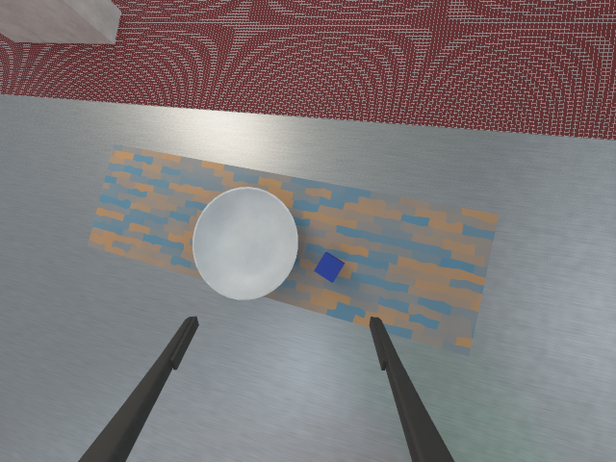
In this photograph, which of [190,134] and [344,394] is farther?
[190,134]

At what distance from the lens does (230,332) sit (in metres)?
0.417

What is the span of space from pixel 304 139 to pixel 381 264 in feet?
0.773

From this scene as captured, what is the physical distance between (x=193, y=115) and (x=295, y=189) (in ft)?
0.785

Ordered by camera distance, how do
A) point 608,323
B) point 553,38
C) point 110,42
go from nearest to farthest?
point 608,323
point 553,38
point 110,42

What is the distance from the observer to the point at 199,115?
1.508 ft

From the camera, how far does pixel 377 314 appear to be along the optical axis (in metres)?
0.377

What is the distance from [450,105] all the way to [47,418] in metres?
1.461

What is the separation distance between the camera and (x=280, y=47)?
3.862 feet

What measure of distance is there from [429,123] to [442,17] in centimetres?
45.2

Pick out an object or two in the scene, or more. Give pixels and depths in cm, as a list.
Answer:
- cube (329, 267): 36.4 cm
- bowl (244, 243): 42.0 cm

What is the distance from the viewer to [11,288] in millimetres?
511

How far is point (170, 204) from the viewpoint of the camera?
1.498 ft

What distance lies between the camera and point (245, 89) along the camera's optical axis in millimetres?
1194

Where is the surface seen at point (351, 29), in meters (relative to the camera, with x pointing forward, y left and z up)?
(1.119, -0.193, 0.889)

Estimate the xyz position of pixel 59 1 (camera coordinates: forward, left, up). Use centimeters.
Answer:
(113.0, 110.7, 102.1)

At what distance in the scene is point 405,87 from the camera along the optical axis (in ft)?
3.465

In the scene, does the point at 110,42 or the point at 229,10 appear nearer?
the point at 229,10
